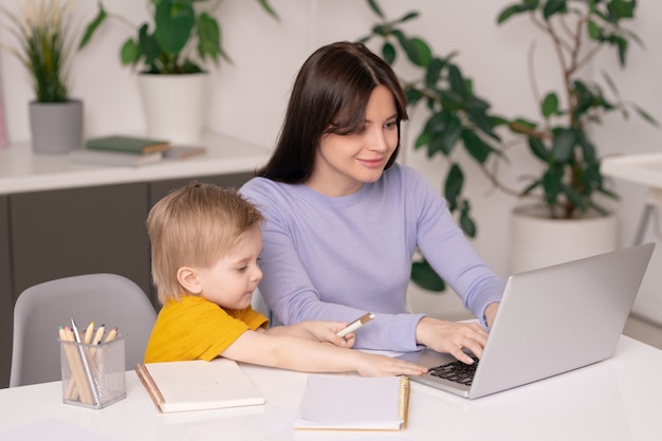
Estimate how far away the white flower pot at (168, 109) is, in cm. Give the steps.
Edges: (173, 74), (173, 143)
Actual span across the line of sight ≈ 23.1 cm
Span in pixels = 143 − 74 = 69 px
Focal length ≈ 1040 px
Depth = focal length × actual span ÷ span in pixels = 1040 × 23.1 ÷ 69 = 348.2 cm
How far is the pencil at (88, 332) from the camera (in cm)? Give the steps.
Edges: (91, 321), (86, 343)
Actual span across the line of sight ≈ 3.7 cm
Span in pixels = √((91 − 86)² + (343 − 321)²) = 23 px
Depth = focal length × actual span ÷ span in pixels = 1040 × 3.7 ÷ 23 = 167.3 cm
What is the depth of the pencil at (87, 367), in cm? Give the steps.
Edges: (72, 318), (99, 405)
Actual span across the line of sight ≈ 14.4 cm
Span in pixels = √((99 − 72)² + (405 − 318)²) = 91 px
Depth = focal length × actual span ÷ span in pixels = 1040 × 14.4 ÷ 91 = 164.6 cm
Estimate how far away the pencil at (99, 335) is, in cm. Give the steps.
Edges: (103, 325), (95, 345)
Actual span across the line of sight ≈ 3.4 cm
Span in pixels = √((103 − 95)² + (345 − 325)²) = 22 px
Depth = focal length × actual span ÷ span in pixels = 1040 × 3.4 ÷ 22 = 160.7 cm
